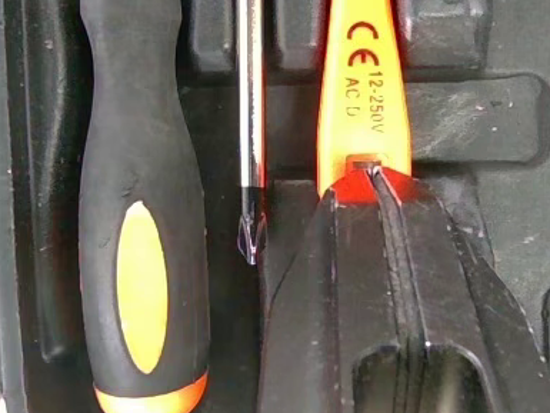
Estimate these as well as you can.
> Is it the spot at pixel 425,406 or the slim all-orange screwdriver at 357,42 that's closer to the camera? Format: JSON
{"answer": "spot at pixel 425,406"}
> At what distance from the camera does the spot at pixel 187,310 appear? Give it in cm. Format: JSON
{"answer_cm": 10.3}
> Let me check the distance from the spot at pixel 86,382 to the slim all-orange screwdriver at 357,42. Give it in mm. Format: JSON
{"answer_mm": 78}
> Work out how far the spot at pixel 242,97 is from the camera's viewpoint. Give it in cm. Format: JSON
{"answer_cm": 10.3}
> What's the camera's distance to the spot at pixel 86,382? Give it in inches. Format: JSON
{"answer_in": 4.3}
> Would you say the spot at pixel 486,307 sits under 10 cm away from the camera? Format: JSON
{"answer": true}
